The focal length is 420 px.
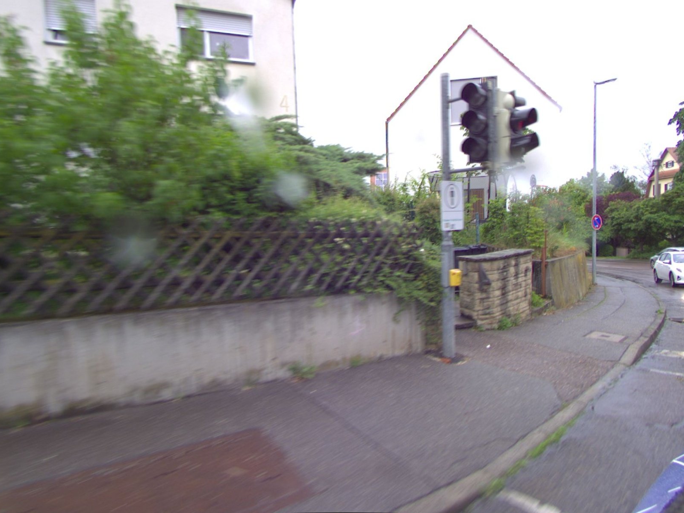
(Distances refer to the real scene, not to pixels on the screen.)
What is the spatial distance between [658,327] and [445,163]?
230 inches

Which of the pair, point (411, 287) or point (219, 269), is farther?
point (411, 287)

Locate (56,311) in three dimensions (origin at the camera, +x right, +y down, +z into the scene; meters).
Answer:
(-2.55, 0.47, 3.81)

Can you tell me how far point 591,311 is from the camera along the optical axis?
980 cm

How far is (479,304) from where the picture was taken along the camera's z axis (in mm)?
7125

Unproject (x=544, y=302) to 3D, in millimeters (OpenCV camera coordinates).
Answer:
(4447, 969, 9286)

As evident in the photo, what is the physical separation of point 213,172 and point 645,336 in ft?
24.0

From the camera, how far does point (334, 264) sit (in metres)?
5.11

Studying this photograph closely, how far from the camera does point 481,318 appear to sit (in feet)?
23.6

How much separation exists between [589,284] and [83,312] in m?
15.3

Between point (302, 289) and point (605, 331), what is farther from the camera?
point (605, 331)

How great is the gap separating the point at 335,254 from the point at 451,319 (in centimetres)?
346

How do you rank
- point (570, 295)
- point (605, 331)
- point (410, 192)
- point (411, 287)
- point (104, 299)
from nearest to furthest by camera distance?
point (104, 299)
point (411, 287)
point (605, 331)
point (570, 295)
point (410, 192)

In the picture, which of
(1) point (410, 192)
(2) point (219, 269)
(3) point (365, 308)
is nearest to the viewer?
(2) point (219, 269)

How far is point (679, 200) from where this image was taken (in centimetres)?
3449

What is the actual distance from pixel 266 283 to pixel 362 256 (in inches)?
49.3

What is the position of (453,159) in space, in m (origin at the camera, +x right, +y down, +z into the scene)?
(1.40, -1.17, 5.29)

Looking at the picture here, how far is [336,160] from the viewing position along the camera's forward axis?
9516 mm

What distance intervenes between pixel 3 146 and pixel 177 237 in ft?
4.33

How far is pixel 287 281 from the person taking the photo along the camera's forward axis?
4411mm

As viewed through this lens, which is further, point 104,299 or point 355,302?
point 355,302

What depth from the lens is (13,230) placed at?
10.4 ft

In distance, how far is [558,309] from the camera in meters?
9.47
